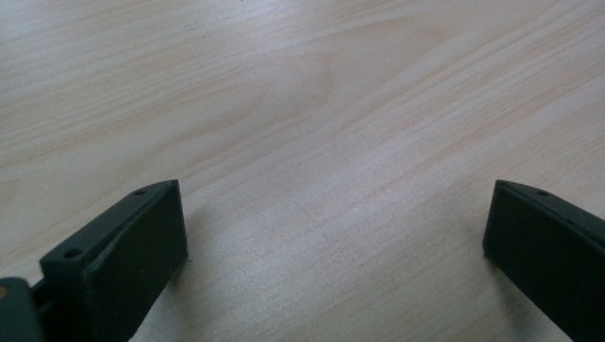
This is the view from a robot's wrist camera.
depth from camera for the surface at 317,126
(in cm) -> about 11.9 cm
From this vantage point, how far off is the surface at 524,138? (in cm) -> about 11.7 cm
Range to the surface at 465,111? (in cm) -> about 12.2 cm
Depth of the surface at 84,126 from the viewer? (in cm) -> about 11.8 cm
Camera distance of the surface at 293,106? (in cm) -> about 12.3 cm
